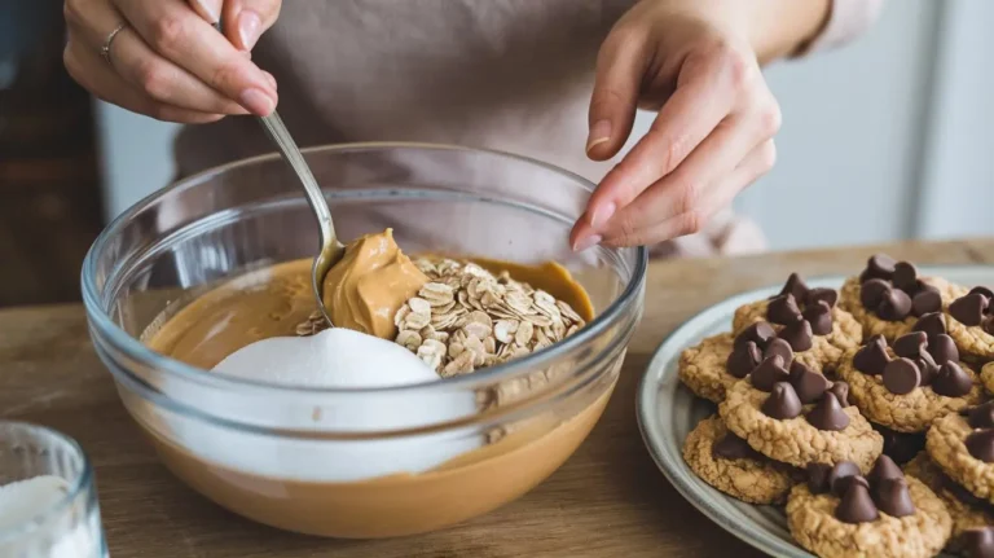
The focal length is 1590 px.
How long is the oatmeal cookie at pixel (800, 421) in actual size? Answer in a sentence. In the real world, the longest dimension of the oatmeal cookie at pixel (800, 421) is about 7.0 cm.
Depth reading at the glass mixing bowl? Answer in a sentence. The glass mixing bowl appears at a camera distance of 62.0 cm.
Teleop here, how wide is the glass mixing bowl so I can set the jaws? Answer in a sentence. The estimated width of the glass mixing bowl is 22.5 cm.
